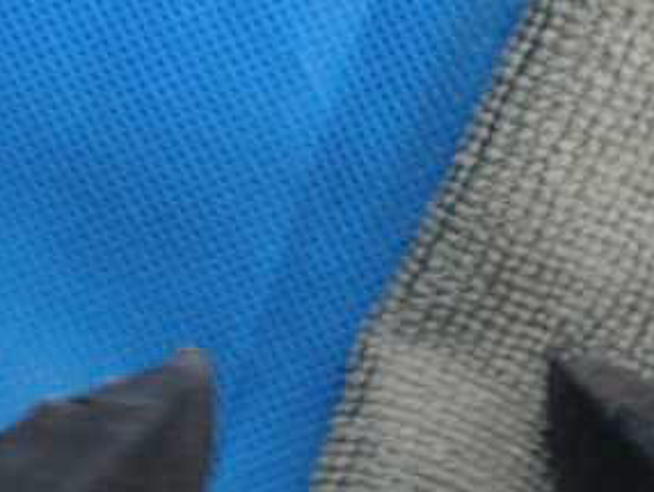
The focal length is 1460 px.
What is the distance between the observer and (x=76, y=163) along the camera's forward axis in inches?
6.00

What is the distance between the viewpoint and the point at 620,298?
14.0 centimetres

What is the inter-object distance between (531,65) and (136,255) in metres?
0.045

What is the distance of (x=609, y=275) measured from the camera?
0.457 feet

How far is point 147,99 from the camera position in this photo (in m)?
0.151

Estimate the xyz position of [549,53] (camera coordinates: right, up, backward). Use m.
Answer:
(0.021, 0.018, -0.140)

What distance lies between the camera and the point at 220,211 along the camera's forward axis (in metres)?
0.151

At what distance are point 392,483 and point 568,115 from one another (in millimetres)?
40

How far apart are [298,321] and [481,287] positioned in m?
0.020

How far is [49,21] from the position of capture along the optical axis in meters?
0.152

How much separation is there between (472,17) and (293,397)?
43mm

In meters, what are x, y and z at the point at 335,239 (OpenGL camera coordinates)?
(0.001, 0.001, -0.150)

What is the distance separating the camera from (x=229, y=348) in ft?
0.505

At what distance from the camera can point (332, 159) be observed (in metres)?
0.150

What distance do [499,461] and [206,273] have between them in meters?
0.036

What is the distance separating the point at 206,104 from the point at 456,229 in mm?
29

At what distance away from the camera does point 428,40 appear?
149mm

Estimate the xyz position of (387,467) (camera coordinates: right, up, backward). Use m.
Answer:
(0.006, -0.022, -0.144)
